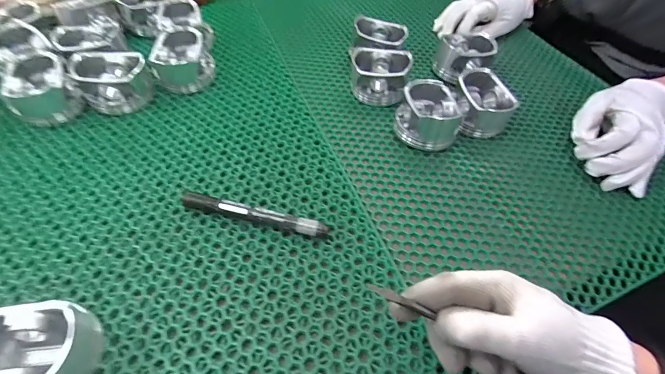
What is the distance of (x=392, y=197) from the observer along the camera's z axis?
14.21 inches

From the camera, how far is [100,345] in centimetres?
25.9

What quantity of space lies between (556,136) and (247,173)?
386mm

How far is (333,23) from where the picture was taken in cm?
57.0

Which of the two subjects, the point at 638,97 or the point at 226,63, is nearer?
the point at 638,97

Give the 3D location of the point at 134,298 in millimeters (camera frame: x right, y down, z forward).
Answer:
(-167, 94, 285)

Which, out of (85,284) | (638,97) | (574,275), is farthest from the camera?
(638,97)

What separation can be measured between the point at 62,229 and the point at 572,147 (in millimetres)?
555

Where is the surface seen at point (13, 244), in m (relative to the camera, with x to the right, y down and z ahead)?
(-0.291, 0.053, 0.307)

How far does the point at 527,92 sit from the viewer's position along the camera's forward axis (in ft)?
1.57

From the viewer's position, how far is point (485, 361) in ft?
0.77

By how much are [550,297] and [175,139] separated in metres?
0.39

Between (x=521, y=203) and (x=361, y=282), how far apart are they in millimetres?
203

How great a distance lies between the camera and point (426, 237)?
33.6cm

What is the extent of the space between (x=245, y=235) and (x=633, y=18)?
0.69m

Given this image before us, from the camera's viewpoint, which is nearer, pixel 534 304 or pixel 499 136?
pixel 534 304

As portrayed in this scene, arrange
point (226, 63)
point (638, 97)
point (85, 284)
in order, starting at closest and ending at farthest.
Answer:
point (85, 284)
point (638, 97)
point (226, 63)

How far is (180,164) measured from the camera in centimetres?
37.1

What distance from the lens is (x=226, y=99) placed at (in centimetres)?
43.7

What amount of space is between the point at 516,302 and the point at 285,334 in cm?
17.4

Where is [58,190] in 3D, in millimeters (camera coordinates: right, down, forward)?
(-280, 3, 344)

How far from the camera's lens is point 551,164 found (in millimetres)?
404

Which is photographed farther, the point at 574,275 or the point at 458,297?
the point at 574,275
